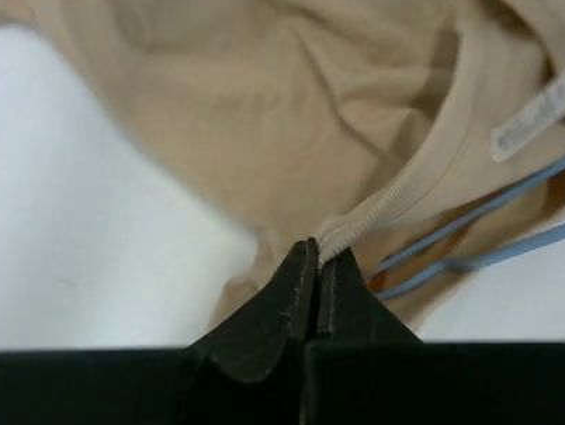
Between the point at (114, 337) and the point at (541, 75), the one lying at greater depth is the point at (114, 337).
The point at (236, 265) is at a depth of 13.4in.
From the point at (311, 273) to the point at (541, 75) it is 7.3in.
